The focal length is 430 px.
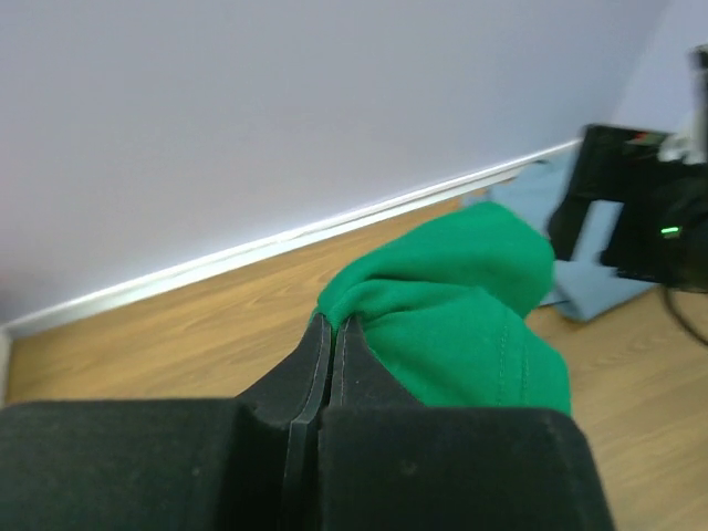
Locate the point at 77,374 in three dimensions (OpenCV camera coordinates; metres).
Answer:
(-0.365, 0.136, 0.561)

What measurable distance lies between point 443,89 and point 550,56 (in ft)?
0.499

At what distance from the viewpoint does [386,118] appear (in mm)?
553

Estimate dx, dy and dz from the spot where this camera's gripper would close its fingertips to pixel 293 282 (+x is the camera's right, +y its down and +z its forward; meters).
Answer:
(-0.082, -0.002, 0.458)

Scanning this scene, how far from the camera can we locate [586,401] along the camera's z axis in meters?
0.489

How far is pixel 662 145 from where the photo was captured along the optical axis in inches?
10.80

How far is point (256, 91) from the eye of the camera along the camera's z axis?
18.29 inches

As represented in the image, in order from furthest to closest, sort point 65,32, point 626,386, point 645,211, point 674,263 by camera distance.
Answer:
point 626,386, point 65,32, point 645,211, point 674,263

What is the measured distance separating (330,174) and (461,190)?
0.223 meters

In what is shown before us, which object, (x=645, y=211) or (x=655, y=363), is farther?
(x=655, y=363)

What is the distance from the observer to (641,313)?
1.767 feet

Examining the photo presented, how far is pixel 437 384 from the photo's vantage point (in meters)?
0.139

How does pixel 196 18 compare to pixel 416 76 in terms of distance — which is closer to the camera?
pixel 196 18

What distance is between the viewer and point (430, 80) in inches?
20.78

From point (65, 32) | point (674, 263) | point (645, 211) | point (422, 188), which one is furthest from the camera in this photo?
point (422, 188)

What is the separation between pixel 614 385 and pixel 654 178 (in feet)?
1.015

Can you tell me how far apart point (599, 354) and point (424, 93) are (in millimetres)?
384

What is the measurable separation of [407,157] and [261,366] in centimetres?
35.1

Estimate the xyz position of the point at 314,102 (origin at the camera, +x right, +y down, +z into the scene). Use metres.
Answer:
(-0.049, -0.195, 0.499)

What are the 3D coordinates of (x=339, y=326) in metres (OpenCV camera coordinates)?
(-0.005, 0.017, 0.131)

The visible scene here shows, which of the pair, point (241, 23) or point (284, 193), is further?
point (284, 193)

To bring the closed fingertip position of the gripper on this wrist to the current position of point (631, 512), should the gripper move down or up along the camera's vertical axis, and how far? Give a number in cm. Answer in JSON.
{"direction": "down", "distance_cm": 22.3}

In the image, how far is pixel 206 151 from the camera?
1.653ft

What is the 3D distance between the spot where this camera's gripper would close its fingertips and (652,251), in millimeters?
247

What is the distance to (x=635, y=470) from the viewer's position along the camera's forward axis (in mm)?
448

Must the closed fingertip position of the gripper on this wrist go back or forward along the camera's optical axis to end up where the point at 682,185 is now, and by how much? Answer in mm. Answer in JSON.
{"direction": "forward", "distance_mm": 115}

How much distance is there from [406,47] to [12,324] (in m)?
0.647
